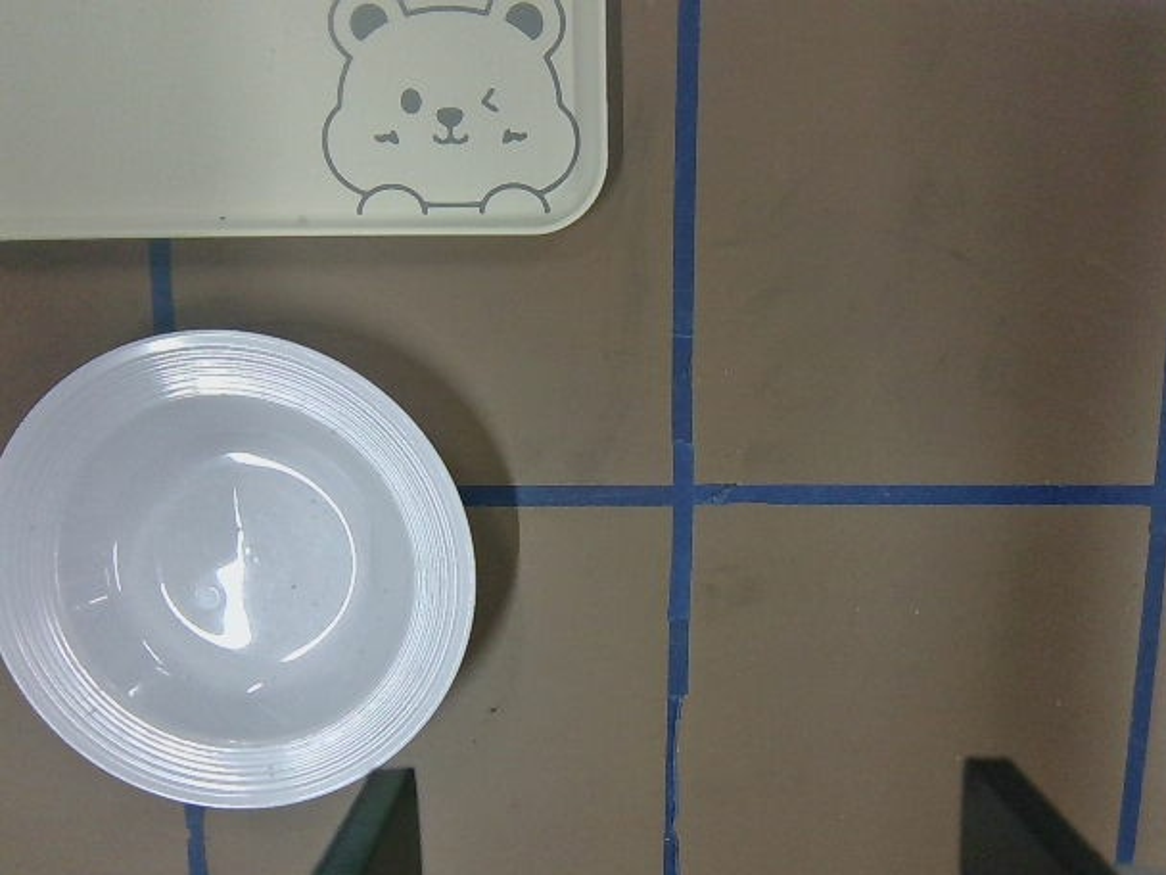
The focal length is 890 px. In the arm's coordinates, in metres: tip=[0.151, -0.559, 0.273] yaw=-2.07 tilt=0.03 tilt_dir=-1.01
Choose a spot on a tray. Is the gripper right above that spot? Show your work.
Tray: pixel (160, 116)
Spot straight below the gripper: (634, 533)
Gap right in the picture ≈ -0.210 m
Gap up in the picture ≈ 0.197 m
Picture right, in the arm's axes = (cos(yaw), sin(yaw)) = (cos(-2.07), sin(-2.07)) = (-0.479, -0.878)
Picture up, in the arm's axes = (-sin(yaw), cos(yaw)) = (0.878, -0.479)
Move = gap right * picture right + gap up * picture up = -0.210 * (-0.479, -0.878) + 0.197 * (0.878, -0.479) = (0.274, 0.090) m
New position = tip + move = (0.151, -0.559) + (0.274, 0.090) = (0.425, -0.469) m
Distance to move = sqrt(0.274^2 + 0.090^2) = 0.288 m
Lined up (within 0.02 m)? 0.288 >= 0.02, so no
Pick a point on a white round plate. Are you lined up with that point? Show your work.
White round plate: pixel (236, 547)
Spot straight below the gripper: (634, 533)
Gap right in the picture ≈ -0.191 m
Gap up in the picture ≈ -0.001 m
Picture right, in the arm's axes = (cos(yaw), sin(yaw)) = (cos(-2.07), sin(-2.07)) = (-0.479, -0.878)
Picture up, in the arm's axes = (-sin(yaw), cos(yaw)) = (0.878, -0.479)
Move = gap right * picture right + gap up * picture up = -0.191 * (-0.479, -0.878) + (-0.001) * (0.878, -0.479) = (0.091, 0.168) m
New position = tip + move = (0.151, -0.559) + (0.091, 0.168) = (0.242, -0.391) m
Distance to move = sqrt(0.091^2 + 0.168^2) = 0.191 m
Lined up (within 0.02 m)? 0.191 >= 0.02, so no
